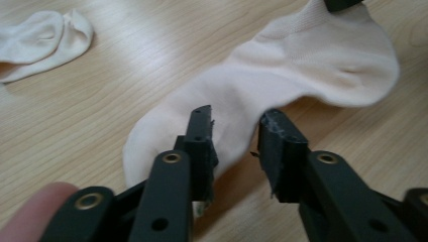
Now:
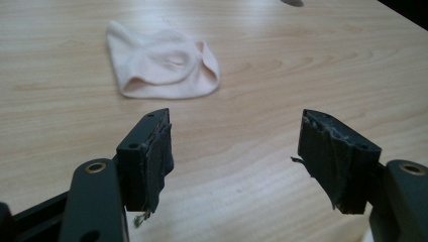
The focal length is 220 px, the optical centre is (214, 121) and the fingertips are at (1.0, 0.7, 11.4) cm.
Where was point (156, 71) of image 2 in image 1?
[29, 52]
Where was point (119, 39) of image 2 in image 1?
out of view
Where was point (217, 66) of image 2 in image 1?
[88, 24]
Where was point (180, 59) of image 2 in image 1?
[49, 33]
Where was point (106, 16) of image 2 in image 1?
out of view
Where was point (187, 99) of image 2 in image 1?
[62, 65]
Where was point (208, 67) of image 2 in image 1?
[77, 29]
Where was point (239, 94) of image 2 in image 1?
[115, 42]
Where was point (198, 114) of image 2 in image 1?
[72, 73]
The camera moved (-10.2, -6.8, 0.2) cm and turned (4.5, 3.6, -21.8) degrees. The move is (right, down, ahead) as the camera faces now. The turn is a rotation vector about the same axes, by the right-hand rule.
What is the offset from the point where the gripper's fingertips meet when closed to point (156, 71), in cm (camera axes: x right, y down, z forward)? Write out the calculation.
In image 1: (29, 52)
Lens distortion: small
Without the rotation = (29, 52) rotated by (-4.5, -3.6, 21.8) degrees = (49, 0)
Parallax in x = 49 - 156 = -107 px
Pixels from centre = 49 - 214 = -165 px
Depth = (focal length * move right - pixels from centre * move ahead) / parallax = (220 * (-10.2) - (-165) * 0.2) / (-107) = (-2244 - (-33)) / (-107) = -2211 / (-107) = 20.7 cm
Right of the camera = (x - centre x) * depth / focal length = (156 - 214) * 20.7 / 220 = -5.5 cm
Down from the camera = (y - centre y) * depth / focal length = (71 - 121) * 20.7 / 220 = -4.7 cm
Offset = (right, down, depth) - fingertips = (-5.5, -4.7, 20.7) - (1.0, 0.7, 11.4) = (-6.5, -5.4, 9.3) cm
If I closed now, would that point be between the fingertips? no
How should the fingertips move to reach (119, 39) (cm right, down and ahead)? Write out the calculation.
In image 1: out of view, so can't triangulate
Depth ~ 21.3 cm
Right of the camera = (x - centre x) * depth / focal length = (119 - 214) * 21.3 / 220 = -9.2 cm
Down from the camera = (y - centre y) * depth / focal length = (39 - 121) * 21.3 / 220 = -7.9 cm
Offset = (right, down, depth) - fingertips = (-9.2, -7.9, 21.3) - (1.0, 0.7, 11.4) = (-10.2, -8.6, 9.9) cm
If I closed now, would that point be between the fingertips? no
